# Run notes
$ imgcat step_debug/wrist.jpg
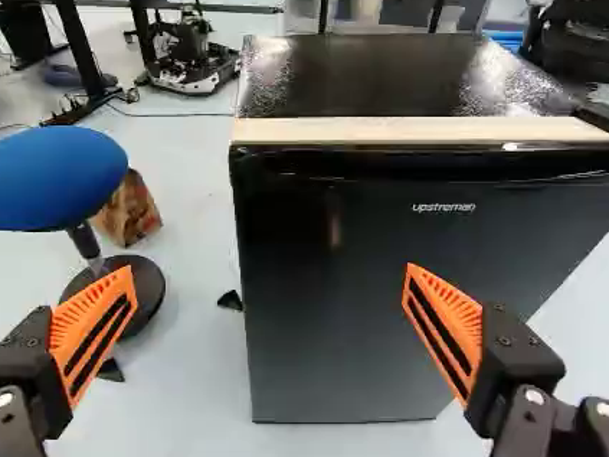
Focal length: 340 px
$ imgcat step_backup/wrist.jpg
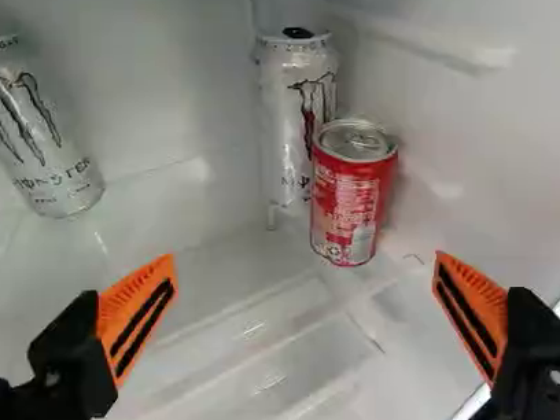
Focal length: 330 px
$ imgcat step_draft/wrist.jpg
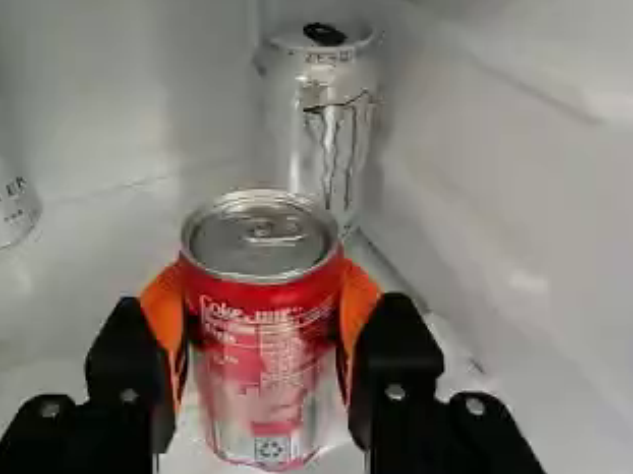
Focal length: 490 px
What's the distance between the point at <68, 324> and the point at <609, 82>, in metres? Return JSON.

{"estimate_m": 0.438}

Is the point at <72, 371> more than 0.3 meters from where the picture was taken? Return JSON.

{"estimate": true}

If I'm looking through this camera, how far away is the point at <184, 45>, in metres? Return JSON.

{"estimate_m": 0.347}

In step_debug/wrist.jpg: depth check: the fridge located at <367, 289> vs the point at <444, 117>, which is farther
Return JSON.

{"estimate": "fridge located at <367, 289>"}

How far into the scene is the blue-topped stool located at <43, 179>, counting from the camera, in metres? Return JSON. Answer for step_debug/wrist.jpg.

{"estimate_m": 0.585}

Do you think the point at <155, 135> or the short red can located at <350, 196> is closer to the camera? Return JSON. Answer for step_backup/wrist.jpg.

{"estimate": "short red can located at <350, 196>"}

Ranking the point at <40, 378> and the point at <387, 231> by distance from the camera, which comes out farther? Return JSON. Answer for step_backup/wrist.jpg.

{"estimate": "point at <387, 231>"}

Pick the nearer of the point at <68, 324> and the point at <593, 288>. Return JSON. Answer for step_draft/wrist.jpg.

{"estimate": "point at <593, 288>"}

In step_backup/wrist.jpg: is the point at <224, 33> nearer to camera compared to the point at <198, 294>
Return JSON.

{"estimate": true}

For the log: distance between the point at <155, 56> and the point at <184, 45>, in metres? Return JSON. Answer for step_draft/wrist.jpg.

{"estimate_m": 0.023}

